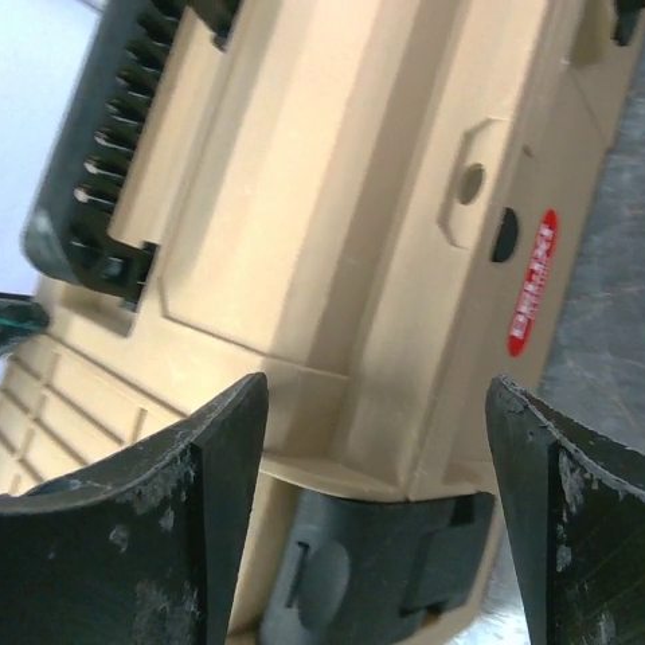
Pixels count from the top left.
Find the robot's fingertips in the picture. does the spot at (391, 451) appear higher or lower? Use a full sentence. In the picture, the spot at (391, 451) appears lower than the robot's fingertips.
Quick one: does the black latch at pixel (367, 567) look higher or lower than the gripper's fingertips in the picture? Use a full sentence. The black latch at pixel (367, 567) is lower in the picture.
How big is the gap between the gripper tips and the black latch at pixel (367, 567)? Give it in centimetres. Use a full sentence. The gap from the gripper tips to the black latch at pixel (367, 567) is around 5.4 centimetres.
